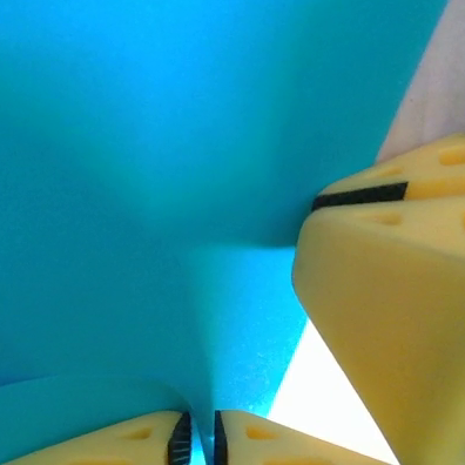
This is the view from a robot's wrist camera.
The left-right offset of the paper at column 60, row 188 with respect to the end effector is 0.8 inches left.
